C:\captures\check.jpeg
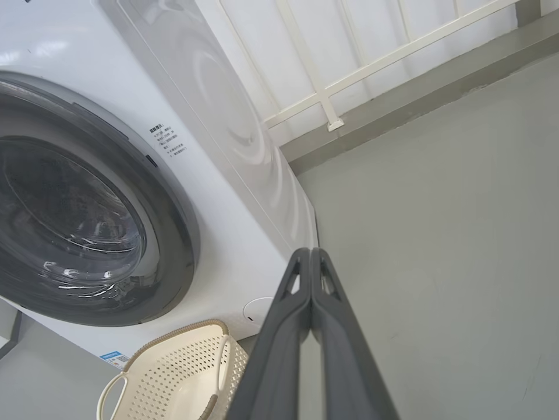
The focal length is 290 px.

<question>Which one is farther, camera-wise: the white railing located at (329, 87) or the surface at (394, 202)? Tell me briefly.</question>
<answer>Looks like the white railing located at (329, 87).</answer>
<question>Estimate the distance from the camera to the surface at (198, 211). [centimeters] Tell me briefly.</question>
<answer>Roughly 47.6 centimeters.</answer>
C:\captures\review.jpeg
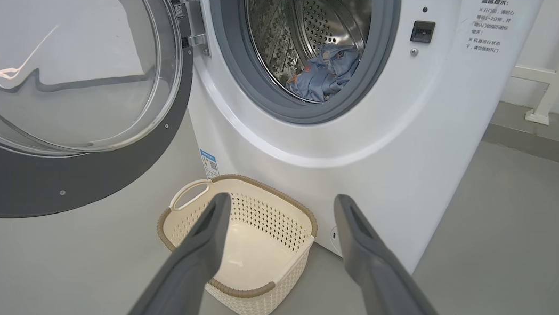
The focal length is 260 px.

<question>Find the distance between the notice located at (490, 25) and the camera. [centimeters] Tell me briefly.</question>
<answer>It's 24.0 centimeters away.</answer>
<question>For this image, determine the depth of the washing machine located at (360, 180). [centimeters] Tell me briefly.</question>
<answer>The washing machine located at (360, 180) sits about 42.2 centimeters away.</answer>
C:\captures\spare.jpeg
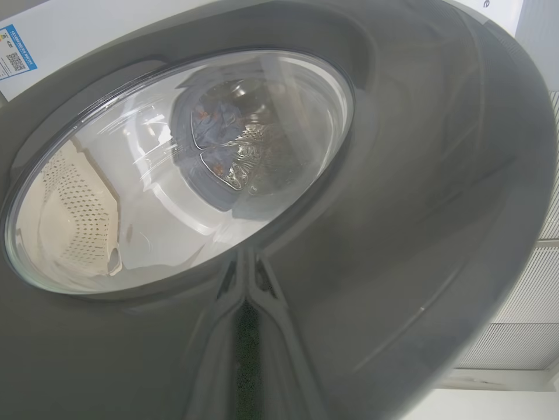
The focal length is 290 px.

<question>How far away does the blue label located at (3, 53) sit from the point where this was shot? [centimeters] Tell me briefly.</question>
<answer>42.7 centimeters or so.</answer>
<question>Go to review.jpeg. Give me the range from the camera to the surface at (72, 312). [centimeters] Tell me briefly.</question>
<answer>Approximately 48.9 centimeters.</answer>
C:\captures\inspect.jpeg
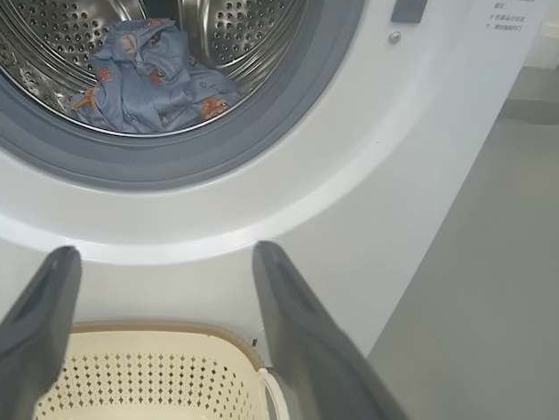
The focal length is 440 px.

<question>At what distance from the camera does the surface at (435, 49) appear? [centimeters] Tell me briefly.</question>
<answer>I'd estimate 33.3 centimeters.</answer>
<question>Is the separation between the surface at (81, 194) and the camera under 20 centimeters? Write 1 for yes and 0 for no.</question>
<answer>0</answer>
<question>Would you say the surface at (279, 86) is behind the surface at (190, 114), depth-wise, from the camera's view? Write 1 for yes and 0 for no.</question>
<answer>0</answer>
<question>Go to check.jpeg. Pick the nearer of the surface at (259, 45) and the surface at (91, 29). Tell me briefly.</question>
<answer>the surface at (91, 29)</answer>
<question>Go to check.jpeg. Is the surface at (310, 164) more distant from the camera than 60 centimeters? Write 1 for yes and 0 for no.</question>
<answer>1</answer>
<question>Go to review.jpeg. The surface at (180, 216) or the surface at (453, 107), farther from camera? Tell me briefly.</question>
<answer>The more distant is the surface at (180, 216).</answer>
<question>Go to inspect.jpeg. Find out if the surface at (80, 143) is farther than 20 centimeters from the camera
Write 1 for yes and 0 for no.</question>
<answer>1</answer>
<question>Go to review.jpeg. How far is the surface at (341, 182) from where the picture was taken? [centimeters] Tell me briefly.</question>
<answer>The depth is 44.9 centimeters.</answer>
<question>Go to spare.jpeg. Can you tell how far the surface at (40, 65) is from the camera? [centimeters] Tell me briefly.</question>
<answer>43.2 centimeters or so.</answer>
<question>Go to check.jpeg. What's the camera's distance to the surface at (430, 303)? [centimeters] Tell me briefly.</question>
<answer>Its depth is about 51.8 centimeters.</answer>
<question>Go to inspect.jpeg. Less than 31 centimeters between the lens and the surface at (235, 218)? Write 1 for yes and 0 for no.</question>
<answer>0</answer>
